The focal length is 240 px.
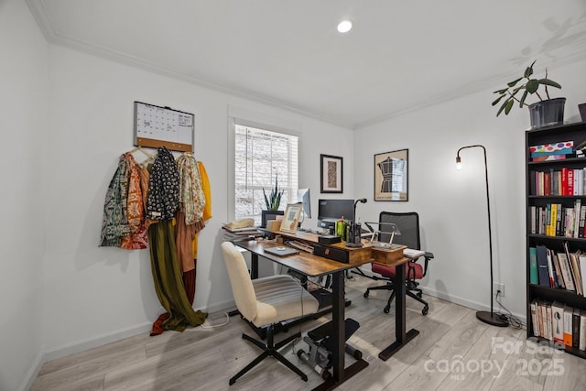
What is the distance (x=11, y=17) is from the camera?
1.35 m

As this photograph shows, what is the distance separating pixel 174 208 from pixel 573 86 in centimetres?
381

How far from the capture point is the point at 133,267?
221 centimetres

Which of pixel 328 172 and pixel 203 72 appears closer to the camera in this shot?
pixel 203 72

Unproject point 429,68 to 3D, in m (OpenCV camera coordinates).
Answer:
(1.36, -1.27, 2.37)

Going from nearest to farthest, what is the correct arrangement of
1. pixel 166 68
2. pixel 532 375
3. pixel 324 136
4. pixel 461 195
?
pixel 532 375
pixel 166 68
pixel 461 195
pixel 324 136

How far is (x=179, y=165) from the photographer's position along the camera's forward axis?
2385 millimetres

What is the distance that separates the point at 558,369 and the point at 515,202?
145cm

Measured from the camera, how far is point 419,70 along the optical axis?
2406mm

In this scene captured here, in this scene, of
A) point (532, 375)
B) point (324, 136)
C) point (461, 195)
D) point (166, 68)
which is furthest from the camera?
point (324, 136)

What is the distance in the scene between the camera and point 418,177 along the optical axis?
10.8ft

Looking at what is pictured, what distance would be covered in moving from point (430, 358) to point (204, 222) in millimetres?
2383

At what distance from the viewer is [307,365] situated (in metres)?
1.80

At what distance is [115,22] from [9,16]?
1.89 ft

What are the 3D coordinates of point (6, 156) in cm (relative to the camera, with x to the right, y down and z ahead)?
(-162, -22, 135)

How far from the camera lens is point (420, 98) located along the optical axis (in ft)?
10.1

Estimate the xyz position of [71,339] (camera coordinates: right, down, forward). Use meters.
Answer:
(-1.80, 1.17, 1.93)

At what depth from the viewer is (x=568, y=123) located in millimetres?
2045

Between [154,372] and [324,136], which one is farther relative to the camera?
[324,136]

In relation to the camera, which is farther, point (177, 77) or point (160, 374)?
point (177, 77)

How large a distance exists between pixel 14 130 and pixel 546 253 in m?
4.00

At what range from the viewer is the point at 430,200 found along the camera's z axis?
3.15m

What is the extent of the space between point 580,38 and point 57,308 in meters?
4.72
